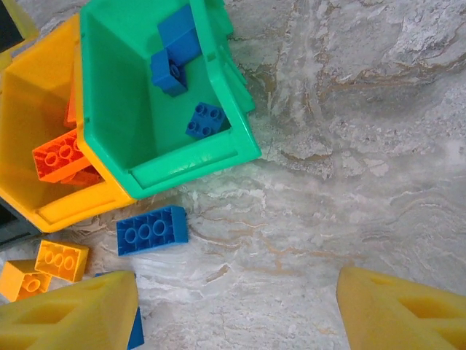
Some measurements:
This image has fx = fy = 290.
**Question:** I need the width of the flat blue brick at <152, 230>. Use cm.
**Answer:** My estimate is 3.2 centimetres.

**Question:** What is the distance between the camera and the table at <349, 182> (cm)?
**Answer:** It's about 20.8 centimetres away.

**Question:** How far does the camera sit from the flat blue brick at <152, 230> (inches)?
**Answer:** About 9.7 inches.

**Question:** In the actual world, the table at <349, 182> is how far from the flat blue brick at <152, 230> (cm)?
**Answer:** ~16.6 centimetres

